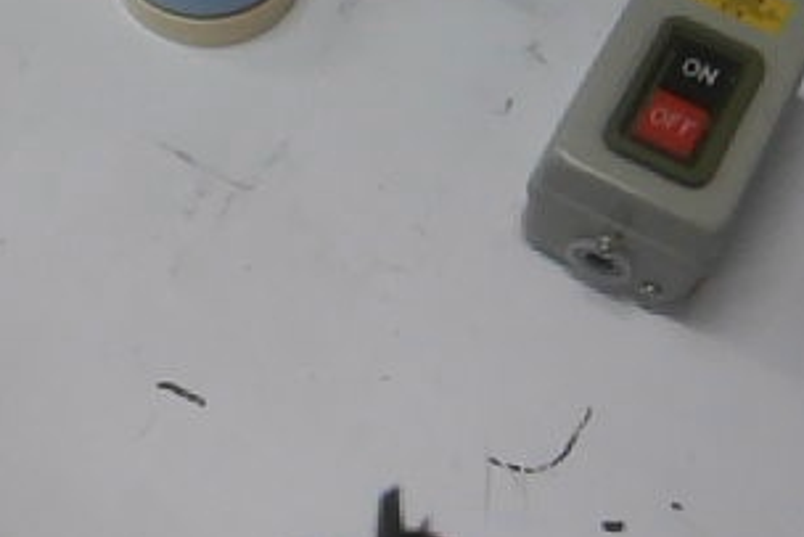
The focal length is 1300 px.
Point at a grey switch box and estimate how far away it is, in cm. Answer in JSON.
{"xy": [654, 154], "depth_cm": 36.4}
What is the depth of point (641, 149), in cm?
36.5
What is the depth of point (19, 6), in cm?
44.0
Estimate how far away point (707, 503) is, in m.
0.38
